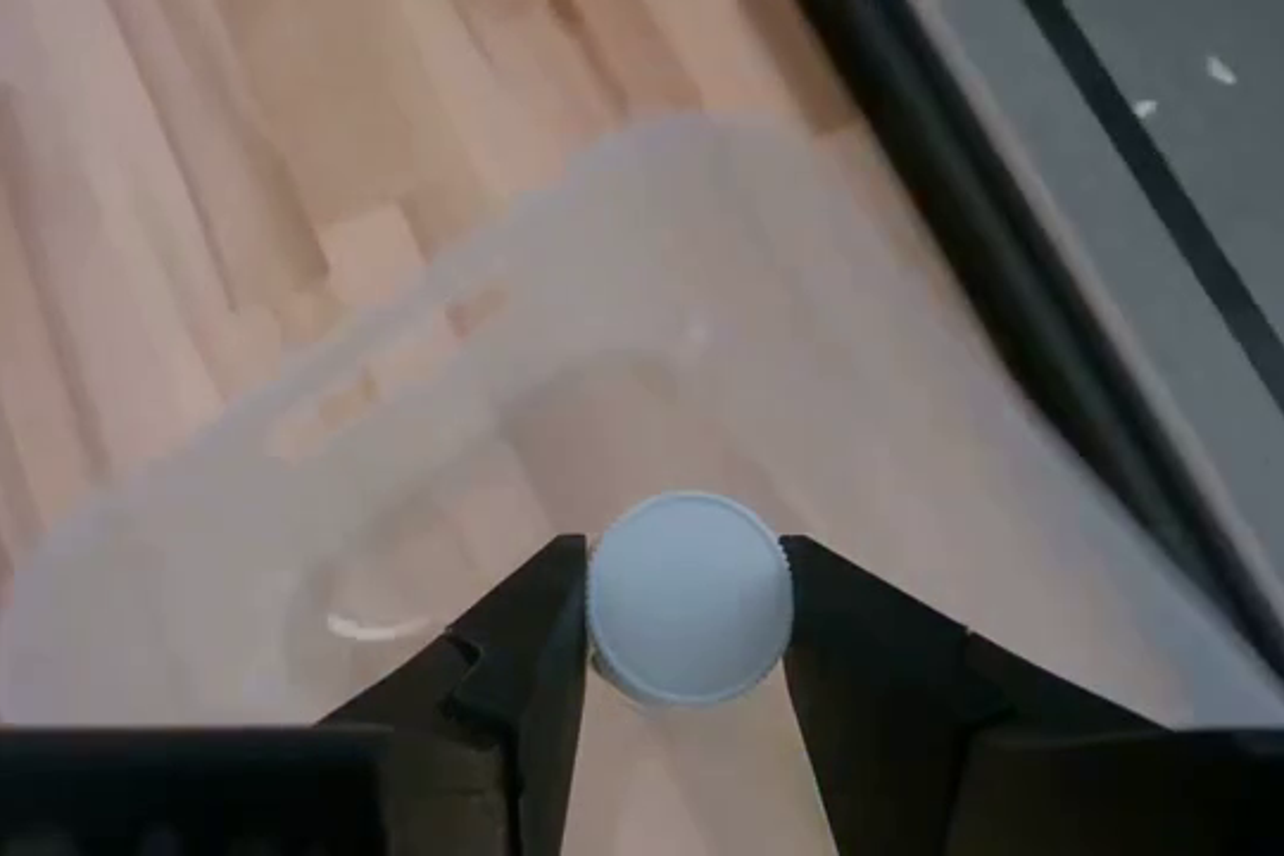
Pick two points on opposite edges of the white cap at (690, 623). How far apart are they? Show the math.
Physical size ≈ 2.5 cm
Endpoints: (690, 493), (690, 705)
Size in pixels = 705 − 493 = 212 px
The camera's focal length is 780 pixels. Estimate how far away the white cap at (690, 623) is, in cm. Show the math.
Depth = focal length × physical size ÷ size in pixels = 780 × 2.5 ÷ 212 = 9.2 cm
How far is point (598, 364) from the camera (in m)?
0.20
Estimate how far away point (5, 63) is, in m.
0.20
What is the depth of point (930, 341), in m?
0.22
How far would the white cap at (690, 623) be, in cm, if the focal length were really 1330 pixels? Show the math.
Depth = focal length × physical size ÷ size in pixels = 1330 × 2.5 ÷ 212 = 15.7 cm
